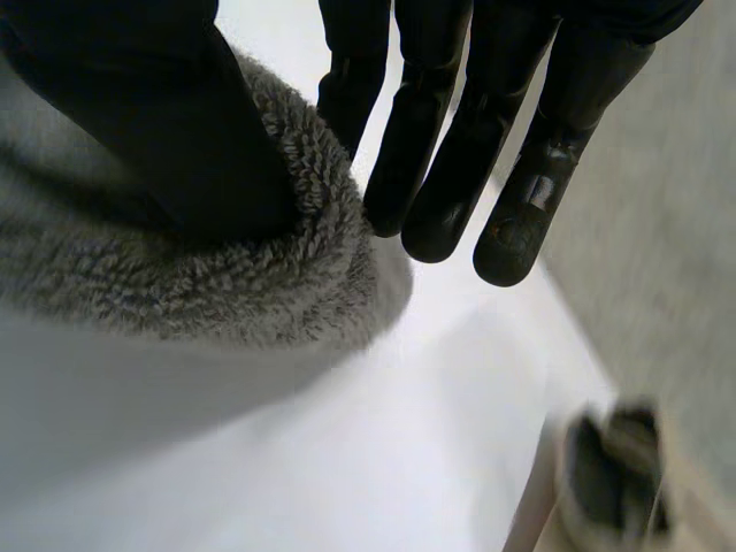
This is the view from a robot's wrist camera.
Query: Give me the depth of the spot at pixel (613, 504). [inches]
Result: Around 11.9 inches.
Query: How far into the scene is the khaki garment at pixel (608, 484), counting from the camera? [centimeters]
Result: 31.2 centimeters or so.
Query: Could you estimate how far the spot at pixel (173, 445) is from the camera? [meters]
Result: 0.166 meters, roughly.
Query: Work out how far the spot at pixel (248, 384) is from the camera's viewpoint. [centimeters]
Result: Its depth is about 20.2 centimeters.
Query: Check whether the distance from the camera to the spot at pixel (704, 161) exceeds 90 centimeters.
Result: No
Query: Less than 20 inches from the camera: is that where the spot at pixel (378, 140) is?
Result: Yes
